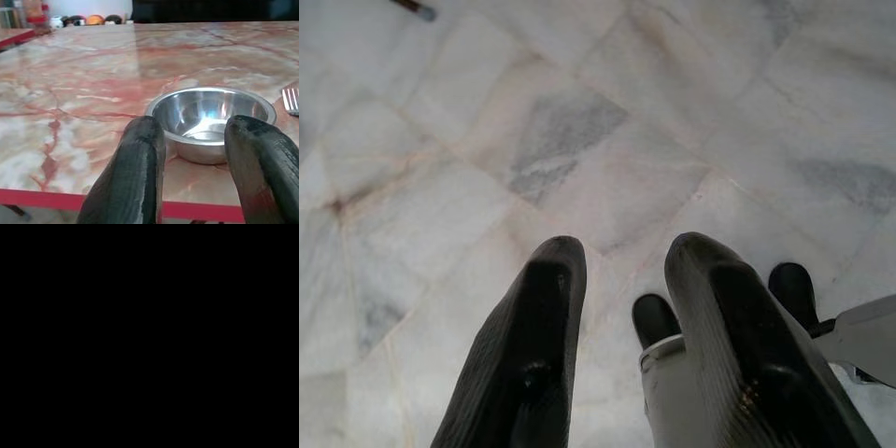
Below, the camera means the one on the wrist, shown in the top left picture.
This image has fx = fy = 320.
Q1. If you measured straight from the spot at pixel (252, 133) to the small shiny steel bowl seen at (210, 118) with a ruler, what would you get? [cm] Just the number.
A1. 26.2

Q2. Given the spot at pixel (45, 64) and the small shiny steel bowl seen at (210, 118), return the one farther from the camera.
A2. spot at pixel (45, 64)

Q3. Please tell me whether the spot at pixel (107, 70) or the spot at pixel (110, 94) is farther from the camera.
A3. spot at pixel (107, 70)

